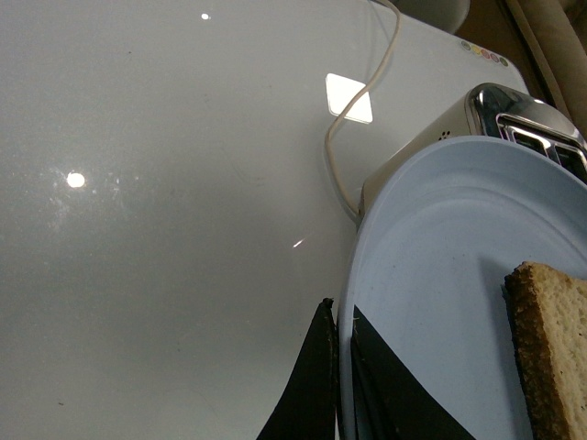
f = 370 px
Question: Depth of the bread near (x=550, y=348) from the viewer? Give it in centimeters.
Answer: 13.4 centimeters

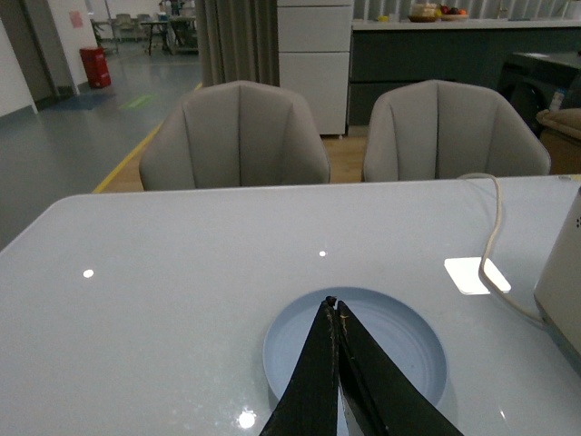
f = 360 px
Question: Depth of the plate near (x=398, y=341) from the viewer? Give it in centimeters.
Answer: 43.5 centimeters

